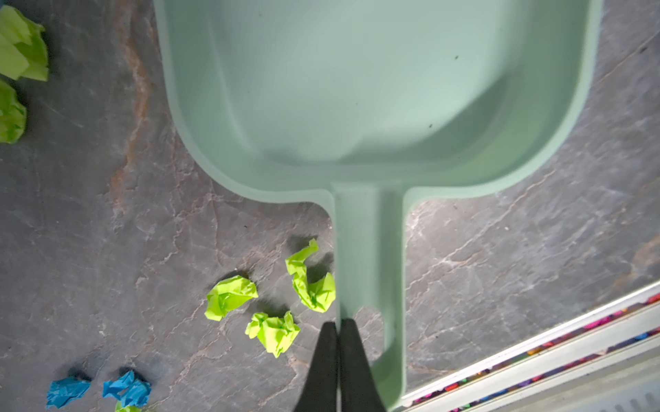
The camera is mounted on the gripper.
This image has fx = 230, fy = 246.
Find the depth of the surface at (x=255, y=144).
around 4.4 inches
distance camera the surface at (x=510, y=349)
around 6.8 inches
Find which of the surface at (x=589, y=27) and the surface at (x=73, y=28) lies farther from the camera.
the surface at (x=73, y=28)
